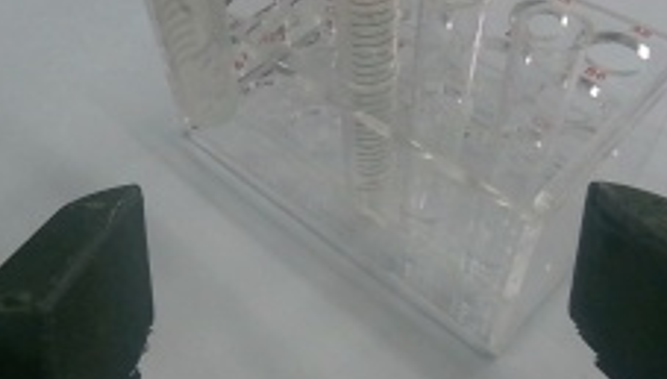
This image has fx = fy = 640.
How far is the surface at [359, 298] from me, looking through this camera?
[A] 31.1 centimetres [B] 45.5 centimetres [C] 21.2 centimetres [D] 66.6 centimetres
[C]
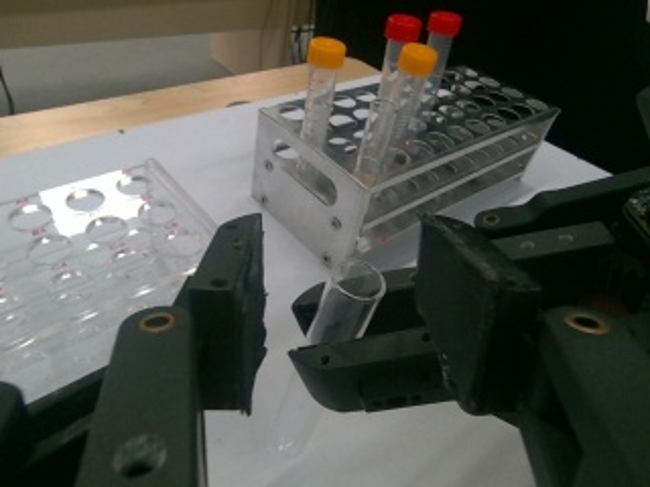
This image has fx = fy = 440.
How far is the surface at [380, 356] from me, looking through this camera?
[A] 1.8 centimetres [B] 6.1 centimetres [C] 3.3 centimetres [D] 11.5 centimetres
[D]
